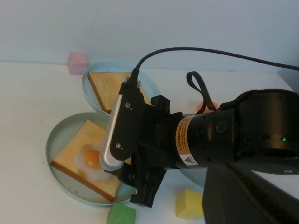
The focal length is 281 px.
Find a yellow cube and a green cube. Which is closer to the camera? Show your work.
Yellow cube: pixel (189, 203), depth ~ 45.5 cm
Green cube: pixel (121, 215), depth ~ 40.8 cm
Depths: 40.8 < 45.5
Answer: green cube
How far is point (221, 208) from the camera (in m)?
0.09
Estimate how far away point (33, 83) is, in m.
0.58
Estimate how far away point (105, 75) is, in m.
0.63
